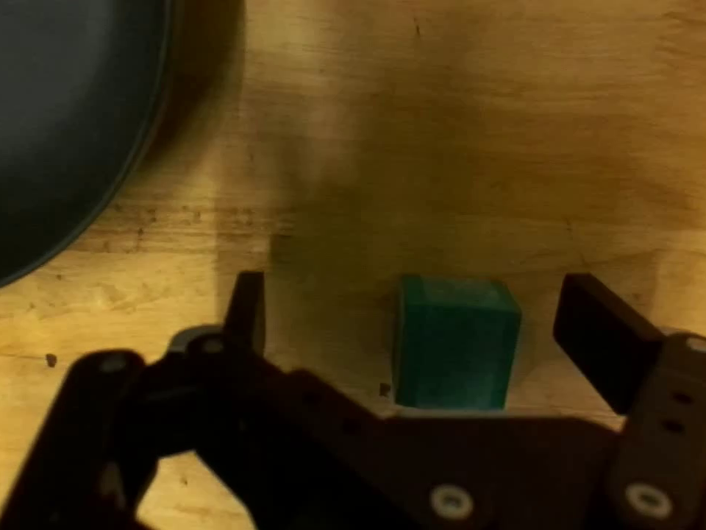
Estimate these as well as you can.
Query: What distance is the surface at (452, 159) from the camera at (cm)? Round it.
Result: 18 cm
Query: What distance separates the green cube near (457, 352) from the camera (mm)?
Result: 168 mm
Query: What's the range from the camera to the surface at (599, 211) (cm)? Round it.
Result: 18 cm
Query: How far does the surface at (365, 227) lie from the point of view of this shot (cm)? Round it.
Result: 19 cm
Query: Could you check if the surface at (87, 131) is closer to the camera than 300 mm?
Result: Yep
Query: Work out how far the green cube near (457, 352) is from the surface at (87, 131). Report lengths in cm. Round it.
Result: 14 cm
